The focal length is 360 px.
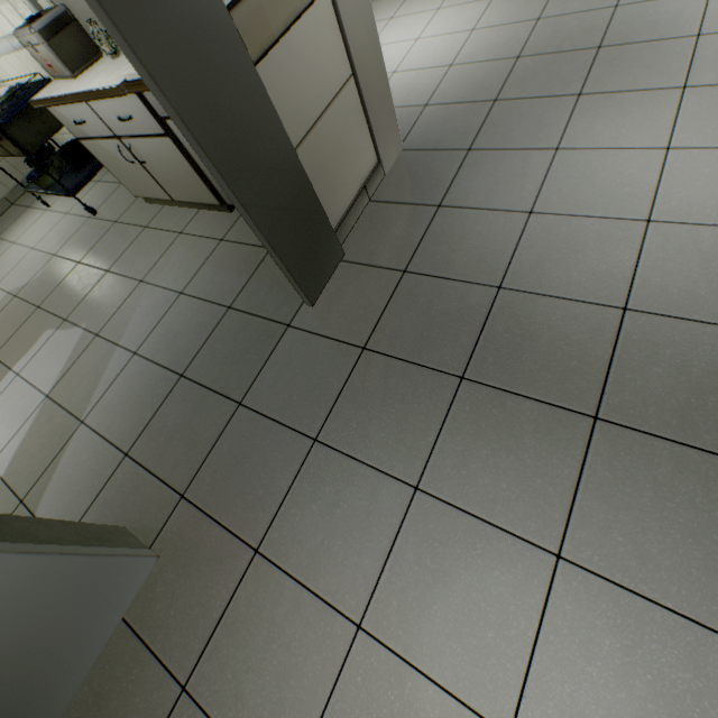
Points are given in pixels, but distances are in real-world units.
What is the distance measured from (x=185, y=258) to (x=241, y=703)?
2582 millimetres

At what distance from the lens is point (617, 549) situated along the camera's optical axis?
3.67 feet

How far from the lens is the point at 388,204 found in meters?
2.25

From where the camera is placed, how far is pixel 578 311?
5.01 ft

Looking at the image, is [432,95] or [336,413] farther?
[432,95]

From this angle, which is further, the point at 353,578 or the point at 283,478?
the point at 283,478

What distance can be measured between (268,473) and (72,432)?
1433 mm

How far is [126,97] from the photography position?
2.10 metres

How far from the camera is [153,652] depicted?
4.63 ft

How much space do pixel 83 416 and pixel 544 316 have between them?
2.64 m

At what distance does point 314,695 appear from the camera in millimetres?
1187

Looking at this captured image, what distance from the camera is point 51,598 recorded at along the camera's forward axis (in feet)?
4.07

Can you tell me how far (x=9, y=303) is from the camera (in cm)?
325

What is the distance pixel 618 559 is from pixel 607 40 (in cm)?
307

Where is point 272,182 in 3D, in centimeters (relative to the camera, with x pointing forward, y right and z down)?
(156, -38, -77)

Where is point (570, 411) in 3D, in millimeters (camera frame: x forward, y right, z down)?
(1352, 796, 196)

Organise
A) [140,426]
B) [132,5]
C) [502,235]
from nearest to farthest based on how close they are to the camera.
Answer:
[132,5], [502,235], [140,426]

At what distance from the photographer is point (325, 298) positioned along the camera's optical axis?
6.66ft

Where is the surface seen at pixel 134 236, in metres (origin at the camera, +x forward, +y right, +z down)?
(3.12, -1.95, -1.07)

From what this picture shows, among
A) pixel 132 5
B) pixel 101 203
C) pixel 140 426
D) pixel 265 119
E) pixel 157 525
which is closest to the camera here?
pixel 132 5

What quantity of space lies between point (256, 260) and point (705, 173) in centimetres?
241

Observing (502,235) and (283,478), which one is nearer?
(283,478)

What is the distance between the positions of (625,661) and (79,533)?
1924mm
